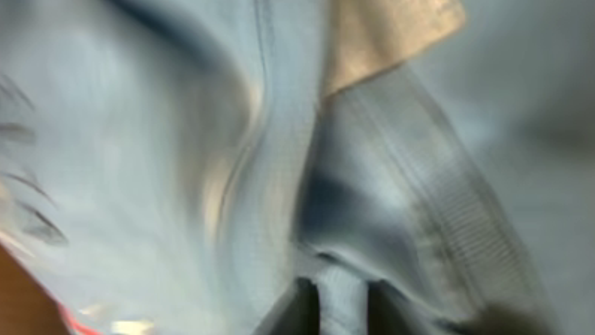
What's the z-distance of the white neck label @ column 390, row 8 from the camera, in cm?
12.1cm, roughly.
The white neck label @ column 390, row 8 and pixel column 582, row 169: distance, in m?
0.063m or so.
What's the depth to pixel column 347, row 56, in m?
It's 0.127m away.
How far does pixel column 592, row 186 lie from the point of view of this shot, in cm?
Around 11.5cm.
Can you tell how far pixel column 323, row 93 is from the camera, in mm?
Estimated at 130mm.
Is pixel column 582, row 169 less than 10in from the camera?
yep
